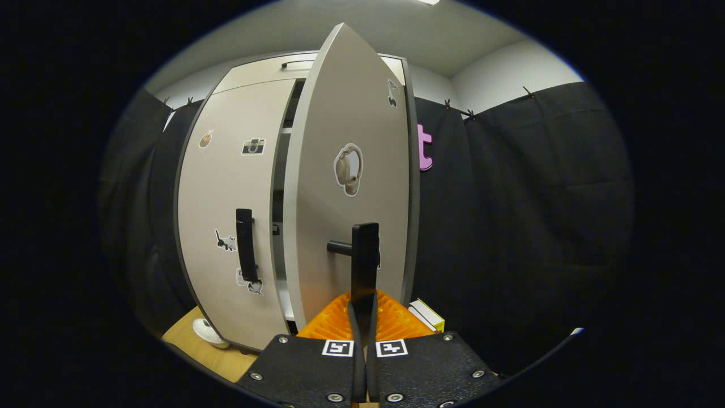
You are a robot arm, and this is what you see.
Between the yellow-and-white box near x=427, y=314 and the spot at x=348, y=119, which is further from where the shot was taken? Use a full sentence. Answer: Comparing how far the spot at x=348, y=119 and the yellow-and-white box near x=427, y=314 are from the camera, the farther is the yellow-and-white box near x=427, y=314.
What's the camera depth reading for the spot at x=362, y=142 in meters? Roughly is fine. Use a full sentence. Answer: The depth of the spot at x=362, y=142 is 0.20 m.
Estimate depth: the spot at x=399, y=238. Give it in meters. Roughly is fine. Use a full sentence. Answer: The spot at x=399, y=238 sits 0.30 m from the camera.
What depth does the camera see the spot at x=474, y=274 at in meters? Roughly is fine. Use a full sentence. Answer: Along the camera's viewing axis, the spot at x=474, y=274 is 0.92 m out.
Does the spot at x=467, y=97 appear deeper in the image than the spot at x=235, y=234? Answer yes or no. Answer: Yes.
Measure how far the yellow-and-white box near x=427, y=314 and the spot at x=235, y=234 are from each other. Give it in meters. Roughly is fine. Use a full sentence. Answer: The actual distance between the yellow-and-white box near x=427, y=314 and the spot at x=235, y=234 is close to 0.56 m.
What's the z-distance of the spot at x=454, y=171 from the camera in meters? Roughly is fine. Use a full sentence. Answer: Seen from the camera, the spot at x=454, y=171 lies at a depth of 0.99 m.
